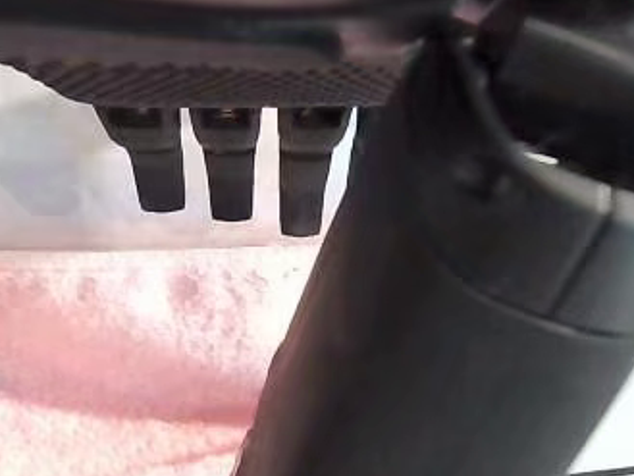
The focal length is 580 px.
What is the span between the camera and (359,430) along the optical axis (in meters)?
0.060

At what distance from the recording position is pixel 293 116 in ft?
0.435

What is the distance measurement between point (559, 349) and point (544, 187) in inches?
0.63

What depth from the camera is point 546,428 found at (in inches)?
2.28

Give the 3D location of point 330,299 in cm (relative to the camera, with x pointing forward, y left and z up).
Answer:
(6.0, -0.1, -0.6)

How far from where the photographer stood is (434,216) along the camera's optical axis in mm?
51

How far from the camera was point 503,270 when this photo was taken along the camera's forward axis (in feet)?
0.164

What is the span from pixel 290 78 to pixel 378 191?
3.0 cm

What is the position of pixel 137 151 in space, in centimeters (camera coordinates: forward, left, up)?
(15.1, 4.7, 2.3)

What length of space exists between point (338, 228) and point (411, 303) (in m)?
0.011

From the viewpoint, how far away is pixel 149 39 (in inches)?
2.26

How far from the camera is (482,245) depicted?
0.164 ft

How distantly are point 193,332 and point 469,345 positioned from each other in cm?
16.1

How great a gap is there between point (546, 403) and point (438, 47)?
3.5 centimetres

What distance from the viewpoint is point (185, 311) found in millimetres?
202

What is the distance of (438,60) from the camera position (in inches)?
2.08

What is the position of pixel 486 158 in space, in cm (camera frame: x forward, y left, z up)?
(4.8, -1.4, 0.6)
